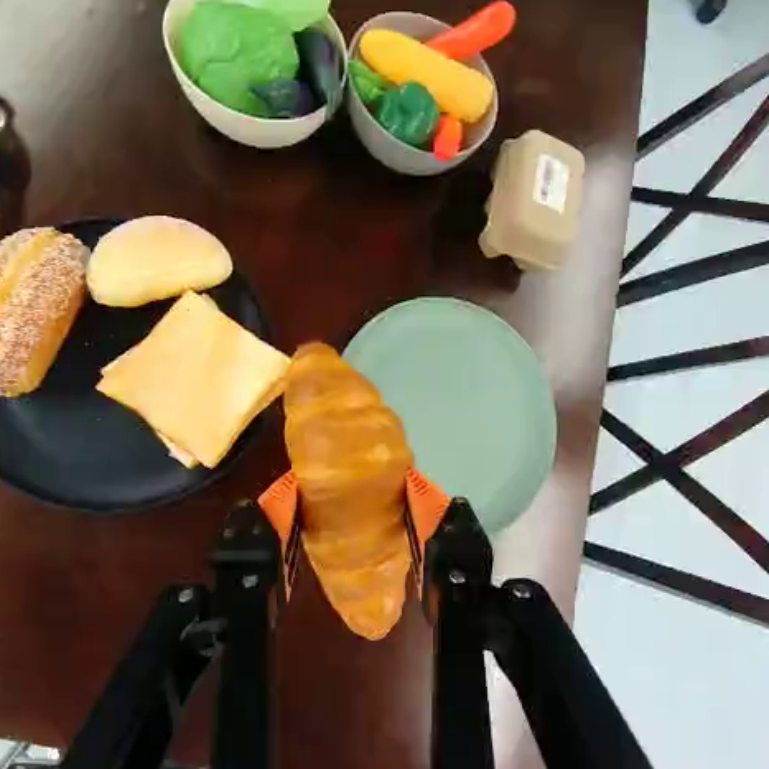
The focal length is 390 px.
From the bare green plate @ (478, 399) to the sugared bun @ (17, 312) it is 41 centimetres.
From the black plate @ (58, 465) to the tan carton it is 51 centimetres.
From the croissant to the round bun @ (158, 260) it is 26 centimetres.
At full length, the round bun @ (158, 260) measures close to 10 centimetres.
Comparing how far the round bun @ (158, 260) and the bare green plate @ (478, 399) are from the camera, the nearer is the round bun.
